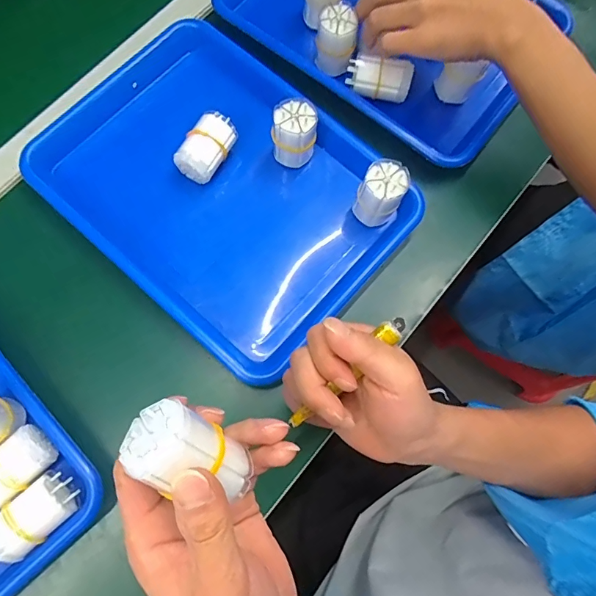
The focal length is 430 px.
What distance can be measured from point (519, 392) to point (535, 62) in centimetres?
96.4

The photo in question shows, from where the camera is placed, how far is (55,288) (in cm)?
39.7

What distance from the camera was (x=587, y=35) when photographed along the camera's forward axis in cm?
55.3

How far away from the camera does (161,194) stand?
0.442 meters

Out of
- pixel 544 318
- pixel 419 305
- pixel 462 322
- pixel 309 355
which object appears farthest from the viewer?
pixel 462 322

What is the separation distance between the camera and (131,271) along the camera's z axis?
38.4cm

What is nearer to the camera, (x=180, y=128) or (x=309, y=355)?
(x=309, y=355)

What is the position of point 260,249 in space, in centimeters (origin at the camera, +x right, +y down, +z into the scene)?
(-3.8, -4.9, 44.2)

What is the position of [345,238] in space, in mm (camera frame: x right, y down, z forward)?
(47, -59, 432)

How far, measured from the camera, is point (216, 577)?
0.186 meters

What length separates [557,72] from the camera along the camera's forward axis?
0.356 metres

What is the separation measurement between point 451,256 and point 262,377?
243mm

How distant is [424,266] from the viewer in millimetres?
488

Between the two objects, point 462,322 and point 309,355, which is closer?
point 309,355

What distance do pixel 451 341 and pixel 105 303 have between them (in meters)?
0.953

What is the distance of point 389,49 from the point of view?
39.6cm

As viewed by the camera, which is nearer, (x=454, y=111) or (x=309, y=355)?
(x=309, y=355)

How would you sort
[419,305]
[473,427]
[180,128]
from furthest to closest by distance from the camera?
[419,305] → [180,128] → [473,427]

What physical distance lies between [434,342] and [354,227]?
83.4 centimetres

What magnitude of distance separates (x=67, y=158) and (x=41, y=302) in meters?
0.147

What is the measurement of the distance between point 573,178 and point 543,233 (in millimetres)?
263

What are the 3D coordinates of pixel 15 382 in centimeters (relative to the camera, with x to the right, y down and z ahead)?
(-23.8, 7.1, 35.1)

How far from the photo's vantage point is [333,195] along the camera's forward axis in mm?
440
